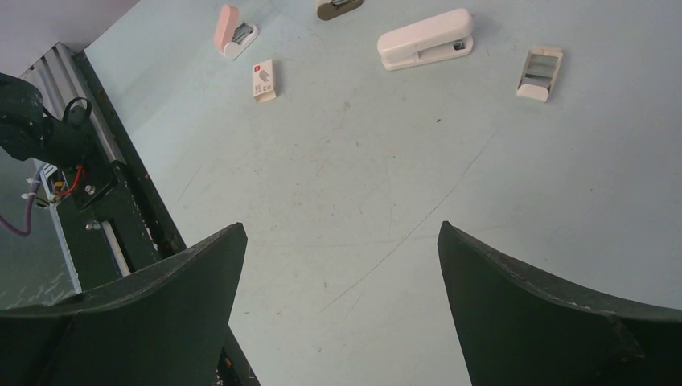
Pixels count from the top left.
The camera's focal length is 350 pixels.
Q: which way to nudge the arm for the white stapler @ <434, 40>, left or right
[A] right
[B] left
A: A
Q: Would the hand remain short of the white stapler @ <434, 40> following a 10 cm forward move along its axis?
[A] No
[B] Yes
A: B
